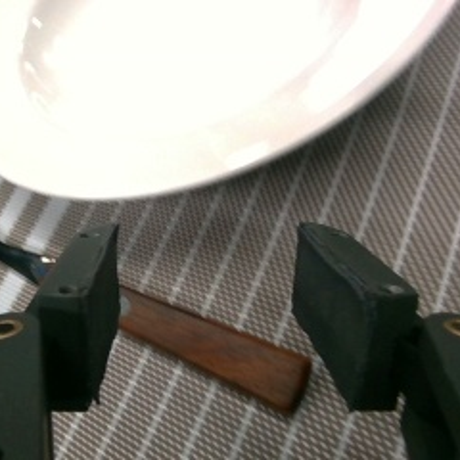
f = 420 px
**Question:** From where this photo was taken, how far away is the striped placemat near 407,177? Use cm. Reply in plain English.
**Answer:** The z-distance from the camera to the striped placemat near 407,177 is 13.8 cm.

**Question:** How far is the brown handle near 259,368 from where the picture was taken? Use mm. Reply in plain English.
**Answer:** The distance from the camera to the brown handle near 259,368 is 121 mm.

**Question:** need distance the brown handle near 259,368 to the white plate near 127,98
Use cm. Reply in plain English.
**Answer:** The Euclidean distance from the brown handle near 259,368 to the white plate near 127,98 measures 12.8 cm.

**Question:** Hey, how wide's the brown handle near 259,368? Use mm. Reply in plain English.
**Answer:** Side to side, the width of the brown handle near 259,368 is about 14 mm.

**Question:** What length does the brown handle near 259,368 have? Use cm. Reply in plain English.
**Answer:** Based on the photo, the length of the brown handle near 259,368 is estimated at 6.1 cm.

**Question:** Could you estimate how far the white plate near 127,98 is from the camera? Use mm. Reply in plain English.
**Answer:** The camera sees the white plate near 127,98 at a depth of 187 mm.

